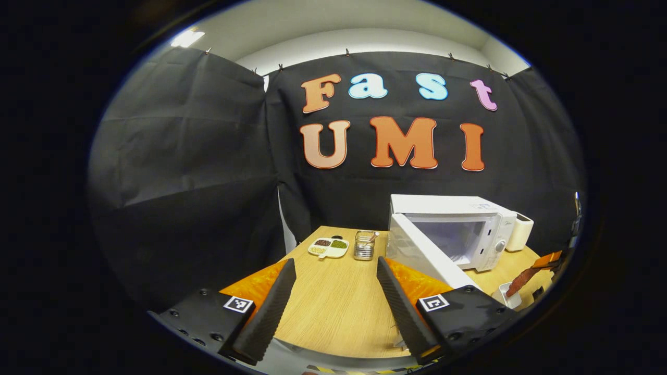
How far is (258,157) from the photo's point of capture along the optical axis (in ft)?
3.055

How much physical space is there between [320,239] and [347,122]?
2.331 feet

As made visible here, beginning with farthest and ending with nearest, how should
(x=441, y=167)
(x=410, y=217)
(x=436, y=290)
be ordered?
(x=441, y=167) > (x=410, y=217) > (x=436, y=290)

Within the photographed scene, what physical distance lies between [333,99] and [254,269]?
1.262 m

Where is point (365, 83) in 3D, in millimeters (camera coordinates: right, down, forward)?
(190, -741, 795)

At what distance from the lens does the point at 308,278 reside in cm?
46.1

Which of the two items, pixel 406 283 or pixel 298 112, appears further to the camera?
pixel 298 112

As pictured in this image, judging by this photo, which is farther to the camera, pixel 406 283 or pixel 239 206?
pixel 239 206

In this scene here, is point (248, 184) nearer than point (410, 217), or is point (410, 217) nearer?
point (410, 217)

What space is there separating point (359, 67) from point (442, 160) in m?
0.832

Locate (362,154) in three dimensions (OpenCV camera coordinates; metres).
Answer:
(0.156, -0.223, 0.869)

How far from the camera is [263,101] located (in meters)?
0.998

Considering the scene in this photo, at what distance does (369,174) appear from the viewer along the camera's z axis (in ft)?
2.882

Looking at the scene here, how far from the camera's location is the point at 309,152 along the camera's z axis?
0.972 m

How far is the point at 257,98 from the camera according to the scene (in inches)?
36.96

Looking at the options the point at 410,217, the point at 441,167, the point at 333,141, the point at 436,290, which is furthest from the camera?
the point at 333,141

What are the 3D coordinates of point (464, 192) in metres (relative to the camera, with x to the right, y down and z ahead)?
(0.697, 0.009, 0.698)

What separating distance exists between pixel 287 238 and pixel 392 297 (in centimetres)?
120.1

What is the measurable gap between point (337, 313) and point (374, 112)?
1001 millimetres

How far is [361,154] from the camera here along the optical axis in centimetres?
87.1

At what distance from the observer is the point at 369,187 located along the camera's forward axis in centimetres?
89.4

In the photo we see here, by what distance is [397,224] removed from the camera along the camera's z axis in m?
0.334

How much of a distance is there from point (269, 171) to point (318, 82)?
760 millimetres
